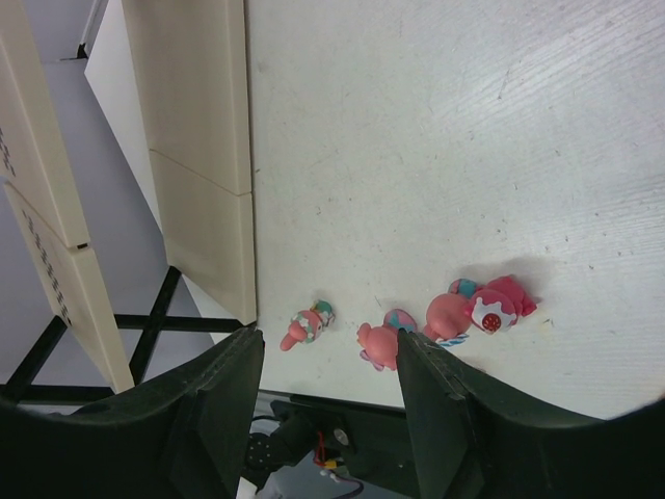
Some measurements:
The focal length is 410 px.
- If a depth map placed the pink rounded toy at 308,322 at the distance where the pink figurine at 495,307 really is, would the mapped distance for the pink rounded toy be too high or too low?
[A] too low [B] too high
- A
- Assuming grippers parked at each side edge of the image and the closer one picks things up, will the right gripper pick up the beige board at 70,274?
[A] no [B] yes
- A
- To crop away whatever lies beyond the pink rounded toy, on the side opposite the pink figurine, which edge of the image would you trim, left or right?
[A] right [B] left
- B
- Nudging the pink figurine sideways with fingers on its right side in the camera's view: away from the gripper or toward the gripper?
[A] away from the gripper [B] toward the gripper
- B
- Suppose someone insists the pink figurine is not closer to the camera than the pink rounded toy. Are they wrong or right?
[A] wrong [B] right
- A
